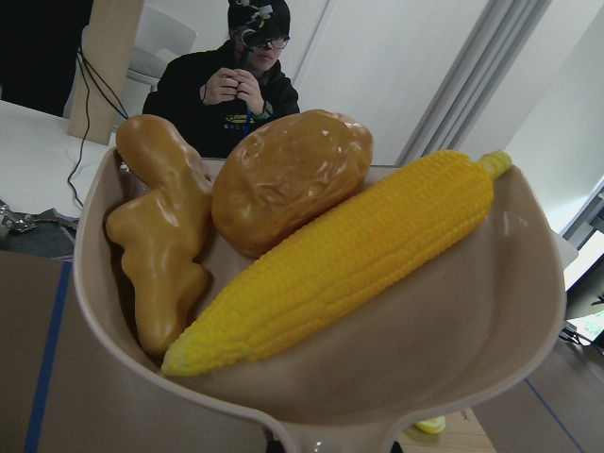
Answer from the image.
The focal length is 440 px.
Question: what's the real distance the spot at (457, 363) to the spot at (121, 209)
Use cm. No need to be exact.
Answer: Around 15 cm.

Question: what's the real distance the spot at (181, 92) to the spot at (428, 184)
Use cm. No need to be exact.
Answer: Around 132 cm.

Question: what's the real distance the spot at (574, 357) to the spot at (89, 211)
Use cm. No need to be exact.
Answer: Around 113 cm.

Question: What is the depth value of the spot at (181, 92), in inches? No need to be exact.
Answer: It's roughly 54 in from the lens.

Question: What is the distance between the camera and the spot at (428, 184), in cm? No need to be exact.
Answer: Estimated at 19 cm.

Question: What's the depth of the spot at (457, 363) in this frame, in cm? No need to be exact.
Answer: Its depth is about 18 cm.

